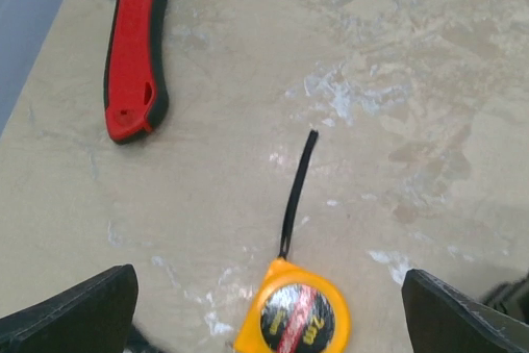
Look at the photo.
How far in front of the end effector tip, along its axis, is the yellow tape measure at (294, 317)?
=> About 0.035m.
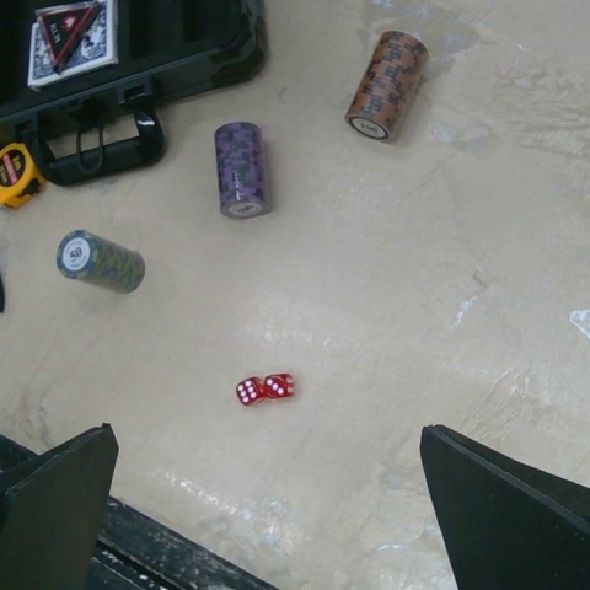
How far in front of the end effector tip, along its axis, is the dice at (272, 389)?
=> About 0.166m.
